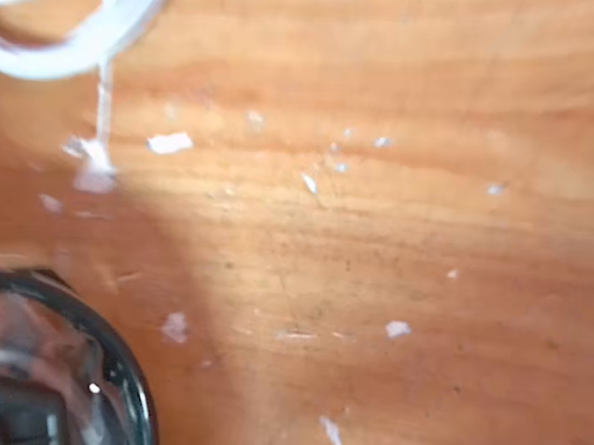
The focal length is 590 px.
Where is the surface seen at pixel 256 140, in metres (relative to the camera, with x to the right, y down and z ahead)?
(-0.012, -0.019, 0.153)

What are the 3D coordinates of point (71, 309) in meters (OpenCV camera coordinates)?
(-0.052, 0.018, 0.127)

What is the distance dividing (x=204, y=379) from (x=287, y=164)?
53mm

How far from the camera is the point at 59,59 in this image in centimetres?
15.8

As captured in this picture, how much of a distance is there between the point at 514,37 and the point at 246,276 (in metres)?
0.078

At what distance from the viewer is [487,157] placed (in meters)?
0.147

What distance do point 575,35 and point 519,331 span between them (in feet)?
0.205

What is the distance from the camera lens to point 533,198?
5.66 inches

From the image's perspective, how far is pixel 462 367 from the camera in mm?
136

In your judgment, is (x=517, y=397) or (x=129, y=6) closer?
(x=517, y=397)

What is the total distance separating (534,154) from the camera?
146 mm

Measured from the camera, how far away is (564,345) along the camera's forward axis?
13.6 cm

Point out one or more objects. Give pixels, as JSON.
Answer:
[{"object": "oval black-rimmed clear pouch", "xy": [133, 440]}]

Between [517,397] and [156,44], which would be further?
[156,44]

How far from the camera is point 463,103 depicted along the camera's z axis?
0.150 meters

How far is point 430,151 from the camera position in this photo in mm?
148

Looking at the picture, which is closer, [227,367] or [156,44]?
[227,367]

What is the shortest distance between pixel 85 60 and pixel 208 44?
0.033m
